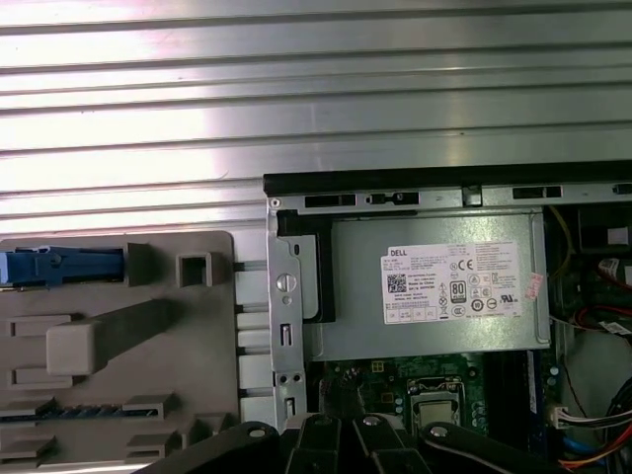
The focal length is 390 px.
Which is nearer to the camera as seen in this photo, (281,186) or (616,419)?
(281,186)

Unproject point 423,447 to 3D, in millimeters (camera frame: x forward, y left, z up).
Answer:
(104, -29, -55)

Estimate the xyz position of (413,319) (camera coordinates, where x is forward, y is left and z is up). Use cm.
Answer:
(21.4, -5.3, -4.3)

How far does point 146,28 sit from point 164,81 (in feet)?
0.181

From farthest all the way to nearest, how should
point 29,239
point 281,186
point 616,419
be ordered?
1. point 29,239
2. point 616,419
3. point 281,186

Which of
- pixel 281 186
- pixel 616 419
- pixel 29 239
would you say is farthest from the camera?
pixel 29 239

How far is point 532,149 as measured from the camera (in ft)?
1.243

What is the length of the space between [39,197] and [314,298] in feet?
1.046

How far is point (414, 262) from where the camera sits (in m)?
0.215

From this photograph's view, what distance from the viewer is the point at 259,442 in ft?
0.326

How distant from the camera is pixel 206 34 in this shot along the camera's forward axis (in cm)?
37.5

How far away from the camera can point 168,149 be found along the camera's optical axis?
372 millimetres

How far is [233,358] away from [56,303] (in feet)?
0.561

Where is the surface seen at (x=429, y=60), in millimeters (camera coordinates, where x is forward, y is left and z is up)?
(380, -110, 177)

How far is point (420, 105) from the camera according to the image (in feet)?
1.241

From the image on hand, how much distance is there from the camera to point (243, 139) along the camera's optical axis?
374 mm

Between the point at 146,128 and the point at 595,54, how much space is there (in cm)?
44.7

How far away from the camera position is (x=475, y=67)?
38.0 centimetres

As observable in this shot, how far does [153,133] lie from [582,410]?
47.0cm

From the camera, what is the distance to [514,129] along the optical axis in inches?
14.94

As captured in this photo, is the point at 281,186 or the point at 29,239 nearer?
the point at 281,186

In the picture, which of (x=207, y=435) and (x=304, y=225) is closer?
(x=304, y=225)

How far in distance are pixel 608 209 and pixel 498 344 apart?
0.327ft
